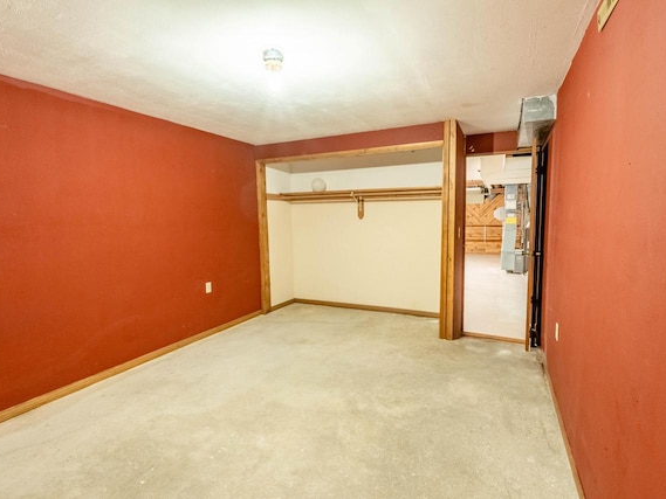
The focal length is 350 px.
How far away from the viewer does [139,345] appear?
3.16 m

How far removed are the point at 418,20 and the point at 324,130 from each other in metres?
2.12

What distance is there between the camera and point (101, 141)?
2822mm

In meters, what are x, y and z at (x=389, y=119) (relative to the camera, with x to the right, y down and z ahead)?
(0.55, -1.26, 3.35)

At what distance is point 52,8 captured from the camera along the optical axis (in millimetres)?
1584

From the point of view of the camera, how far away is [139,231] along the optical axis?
3140 mm

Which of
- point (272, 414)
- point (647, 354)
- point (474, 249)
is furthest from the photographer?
point (474, 249)

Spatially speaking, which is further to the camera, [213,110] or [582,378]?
[213,110]

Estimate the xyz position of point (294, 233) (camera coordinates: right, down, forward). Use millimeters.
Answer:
(-590, -253, 5351)

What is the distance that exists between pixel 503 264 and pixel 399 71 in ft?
23.6

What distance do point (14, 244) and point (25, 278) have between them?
9.4 inches

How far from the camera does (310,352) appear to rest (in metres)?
3.32

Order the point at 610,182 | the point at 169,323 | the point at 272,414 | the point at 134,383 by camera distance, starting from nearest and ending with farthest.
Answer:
the point at 610,182 → the point at 272,414 → the point at 134,383 → the point at 169,323

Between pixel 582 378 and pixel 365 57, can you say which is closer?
pixel 582 378

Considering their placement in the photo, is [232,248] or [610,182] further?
[232,248]

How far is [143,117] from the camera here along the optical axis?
3113 millimetres

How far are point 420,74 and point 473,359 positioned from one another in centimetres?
239

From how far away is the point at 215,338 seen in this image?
3.78 m

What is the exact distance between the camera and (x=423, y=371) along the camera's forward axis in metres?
2.86

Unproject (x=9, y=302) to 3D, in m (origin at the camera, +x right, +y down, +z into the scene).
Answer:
(-2.14, 0.35, 2.34)

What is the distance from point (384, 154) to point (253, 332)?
8.53ft

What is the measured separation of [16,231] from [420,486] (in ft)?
9.57

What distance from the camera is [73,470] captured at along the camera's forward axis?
71.6 inches
